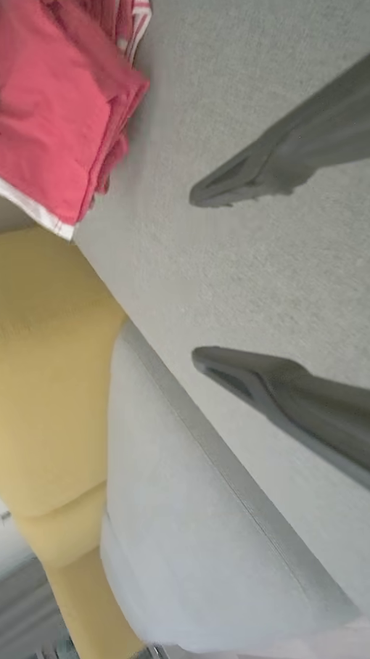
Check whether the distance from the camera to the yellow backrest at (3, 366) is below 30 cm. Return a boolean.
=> false
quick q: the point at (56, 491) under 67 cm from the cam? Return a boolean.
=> false
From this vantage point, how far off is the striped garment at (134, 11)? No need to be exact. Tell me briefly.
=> About 24 cm from the camera.
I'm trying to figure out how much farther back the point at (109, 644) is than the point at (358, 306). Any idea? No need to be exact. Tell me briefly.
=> The point at (109, 644) sits 208 cm further back.
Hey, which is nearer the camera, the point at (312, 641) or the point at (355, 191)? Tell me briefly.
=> It looks like the point at (355, 191) is nearer.
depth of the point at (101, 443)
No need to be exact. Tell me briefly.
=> Roughly 118 cm from the viewpoint.
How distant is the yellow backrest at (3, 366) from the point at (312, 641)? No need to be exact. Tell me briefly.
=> ~135 cm
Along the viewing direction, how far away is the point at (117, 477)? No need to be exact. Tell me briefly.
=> Maybe 102 cm.
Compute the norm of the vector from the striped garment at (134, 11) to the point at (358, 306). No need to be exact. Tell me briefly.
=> Roughly 27 cm in a straight line.
